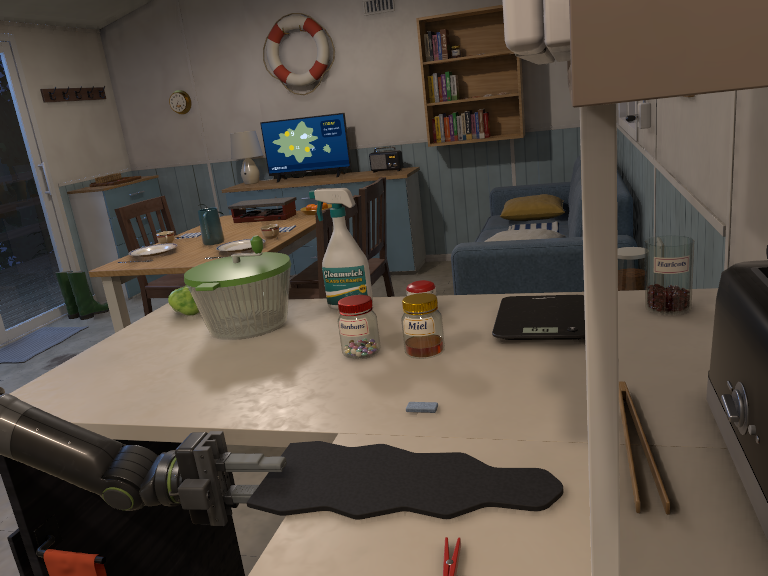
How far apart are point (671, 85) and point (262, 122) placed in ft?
16.698

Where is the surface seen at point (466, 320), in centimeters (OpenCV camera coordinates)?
(16.5, 6.5, 126.0)

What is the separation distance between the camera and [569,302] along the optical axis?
1.239m

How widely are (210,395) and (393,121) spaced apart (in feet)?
13.757

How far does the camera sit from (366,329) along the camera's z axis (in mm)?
1119

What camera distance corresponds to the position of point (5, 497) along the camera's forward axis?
2.513 meters

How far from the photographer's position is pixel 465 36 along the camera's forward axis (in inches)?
182.00

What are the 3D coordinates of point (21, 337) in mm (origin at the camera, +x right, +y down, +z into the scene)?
(-2601, 355, 4526)

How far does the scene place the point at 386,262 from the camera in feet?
11.985

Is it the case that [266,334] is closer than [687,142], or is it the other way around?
[266,334]

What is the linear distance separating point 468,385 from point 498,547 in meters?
0.368

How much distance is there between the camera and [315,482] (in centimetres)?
76.8

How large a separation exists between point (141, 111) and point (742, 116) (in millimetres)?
5280

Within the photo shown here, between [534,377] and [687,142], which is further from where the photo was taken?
[687,142]

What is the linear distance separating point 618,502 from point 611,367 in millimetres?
114

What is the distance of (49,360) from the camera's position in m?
3.998

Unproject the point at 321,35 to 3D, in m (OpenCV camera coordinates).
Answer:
(-0.477, -1.927, 4.815)

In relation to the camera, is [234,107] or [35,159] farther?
[234,107]

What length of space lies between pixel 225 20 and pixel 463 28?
1.927 metres

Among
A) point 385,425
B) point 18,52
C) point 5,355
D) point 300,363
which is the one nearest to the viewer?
point 385,425

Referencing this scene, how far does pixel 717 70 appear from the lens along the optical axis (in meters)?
0.242

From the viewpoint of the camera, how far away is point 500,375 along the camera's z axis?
1006mm

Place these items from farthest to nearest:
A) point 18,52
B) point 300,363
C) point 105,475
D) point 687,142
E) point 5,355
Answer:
point 18,52
point 5,355
point 687,142
point 300,363
point 105,475
